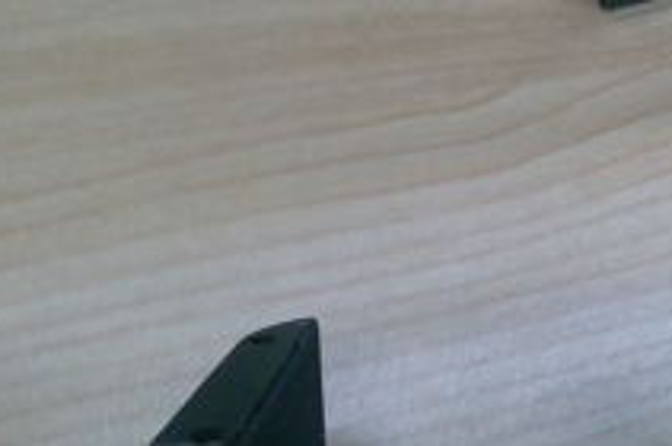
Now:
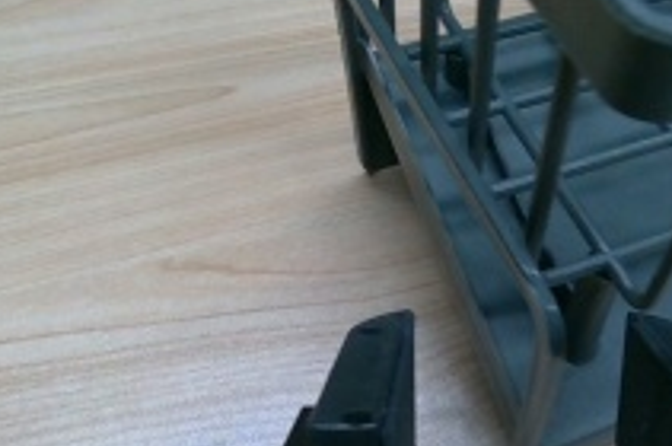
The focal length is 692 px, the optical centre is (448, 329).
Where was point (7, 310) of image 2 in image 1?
out of view
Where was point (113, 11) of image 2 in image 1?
out of view
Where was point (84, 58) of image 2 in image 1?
out of view
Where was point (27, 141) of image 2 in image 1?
out of view
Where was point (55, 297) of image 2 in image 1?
out of view
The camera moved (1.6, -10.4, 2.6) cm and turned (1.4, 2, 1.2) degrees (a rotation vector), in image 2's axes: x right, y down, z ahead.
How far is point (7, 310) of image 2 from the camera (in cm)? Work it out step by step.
In image 1: out of view, so can't triangulate
Depth ≈ 15.6 cm
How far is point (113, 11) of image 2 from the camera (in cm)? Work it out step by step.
In image 1: out of view, so can't triangulate
Depth ≈ 21.0 cm
